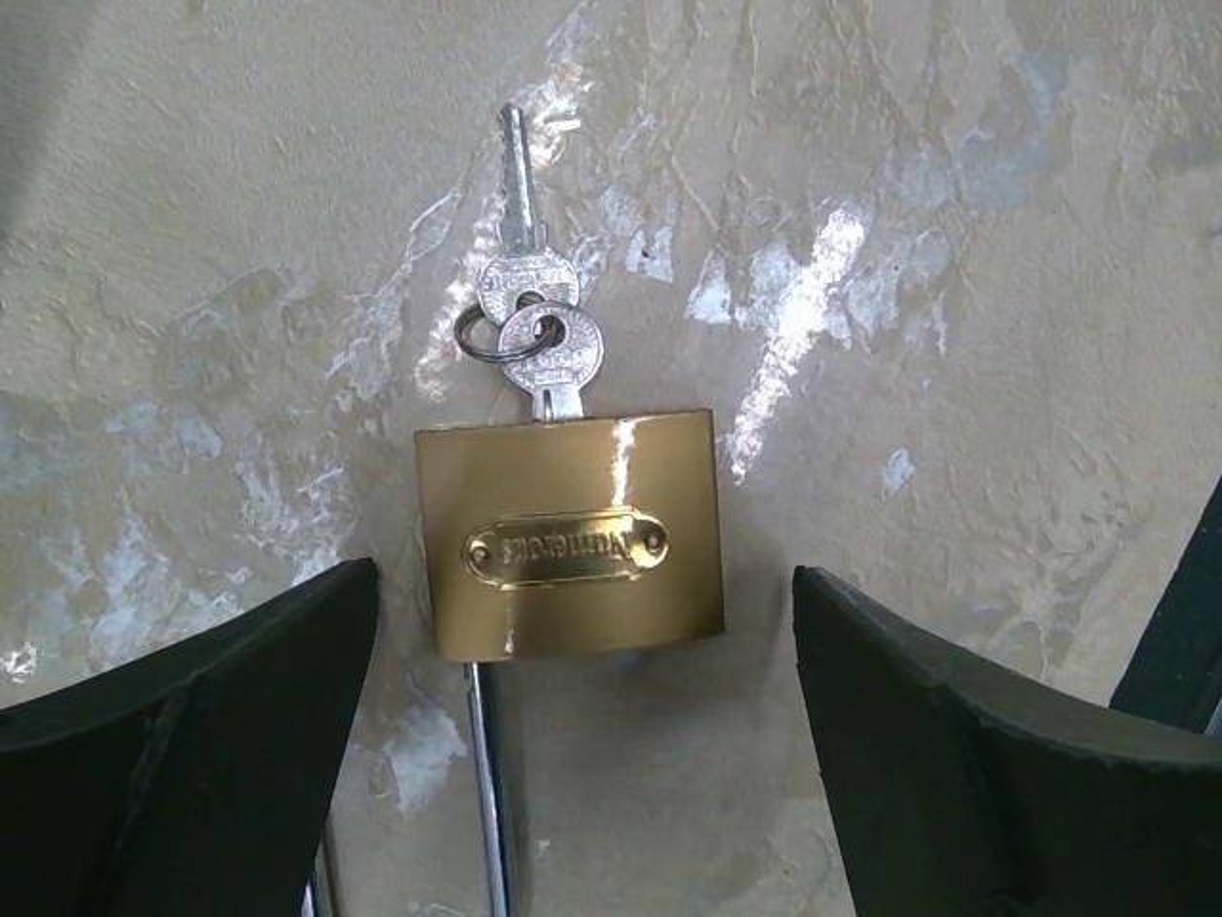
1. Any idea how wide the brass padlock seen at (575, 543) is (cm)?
I'd put it at 5.5 cm.
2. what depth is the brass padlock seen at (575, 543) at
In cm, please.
Close to 13.8 cm.
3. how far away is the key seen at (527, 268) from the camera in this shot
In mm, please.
About 148 mm from the camera.
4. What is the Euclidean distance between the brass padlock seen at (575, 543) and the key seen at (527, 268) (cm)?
approx 5.5 cm
